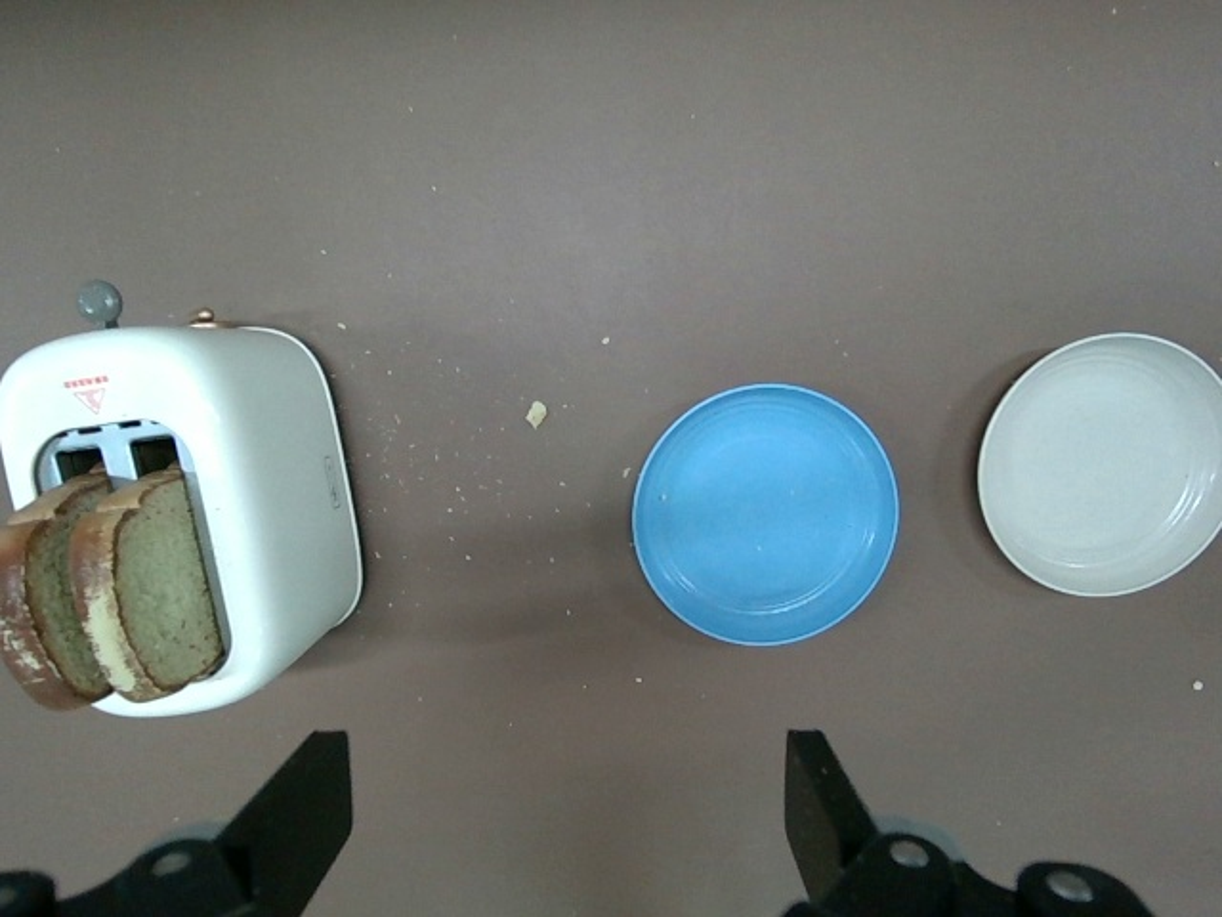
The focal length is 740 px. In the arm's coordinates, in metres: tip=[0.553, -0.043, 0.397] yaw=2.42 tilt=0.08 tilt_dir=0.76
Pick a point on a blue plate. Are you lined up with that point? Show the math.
Blue plate: pixel (766, 507)
Where the gripper would land: (607, 456)
Gap right in the image ≈ 0.121 m
Gap up in the image ≈ -0.040 m
Image right, in the arm's axes = (cos(yaw), sin(yaw)) = (cos(2.42), sin(2.42)) = (-0.751, 0.661)
Image up, in the arm's axes = (-sin(yaw), cos(yaw)) = (-0.661, -0.751)
Move = gap right * image right + gap up * image up = 0.121 * (-0.751, 0.661) + (-0.040) * (-0.661, -0.751) = (-0.064, 0.110) m
New position = tip + move = (0.553, -0.043) + (-0.064, 0.110) = (0.489, 0.067) m
Distance to move = sqrt((-0.064)^2 + 0.110^2) = 0.127 m
Lined up (within 0.02 m)? 0.127 >= 0.02, so no
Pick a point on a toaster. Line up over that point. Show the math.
Toaster: pixel (210, 396)
Where the gripper would land: (607, 456)
Gap right in the image ≈ -0.211 m
Gap up in the image ≈ 0.063 m
Image right, in the arm's axes = (cos(yaw), sin(yaw)) = (cos(2.42), sin(2.42)) = (-0.751, 0.661)
Image up, in the arm's axes = (-sin(yaw), cos(yaw)) = (-0.661, -0.751)
Move = gap right * image right + gap up * image up = -0.211 * (-0.751, 0.661) + 0.063 * (-0.661, -0.751) = (0.117, -0.187) m
New position = tip + move = (0.553, -0.043) + (0.117, -0.187) = (0.670, -0.230) m
Distance to move = sqrt(0.117^2 + (-0.187)^2) = 0.221 m
Lined up already (within 0.02 m)? 0.221 >= 0.02, so no
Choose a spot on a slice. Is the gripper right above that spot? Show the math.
Slice: pixel (146, 610)
Where the gripper would land: (607, 456)
Gap right in the image ≈ -0.224 m
Gap up in the image ≈ -0.037 m
Image right, in the arm's axes = (cos(yaw), sin(yaw)) = (cos(2.42), sin(2.42)) = (-0.751, 0.661)
Image up, in the arm's axes = (-sin(yaw), cos(yaw)) = (-0.661, -0.751)
Move = gap right * image right + gap up * image up = -0.224 * (-0.751, 0.661) + (-0.037) * (-0.661, -0.751) = (0.193, -0.120) m
New position = tip + move = (0.553, -0.043) + (0.193, -0.120) = (0.746, -0.163) m
Distance to move = sqrt(0.193^2 + (-0.120)^2) = 0.227 m
Lined up (within 0.02 m)? 0.227 >= 0.02, so no
